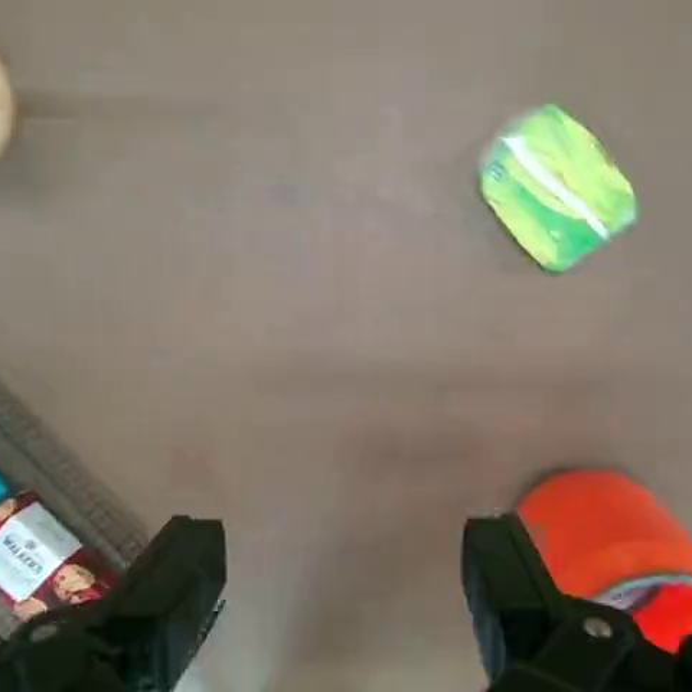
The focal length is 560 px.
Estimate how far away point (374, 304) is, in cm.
59.2
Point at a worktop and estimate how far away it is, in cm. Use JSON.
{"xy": [278, 287], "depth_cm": 59.4}
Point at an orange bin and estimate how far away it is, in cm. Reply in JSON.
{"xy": [624, 555], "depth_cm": 43.8}
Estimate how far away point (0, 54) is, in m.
0.568
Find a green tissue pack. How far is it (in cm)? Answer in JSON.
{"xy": [555, 188], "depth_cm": 51.5}
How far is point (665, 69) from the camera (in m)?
0.540
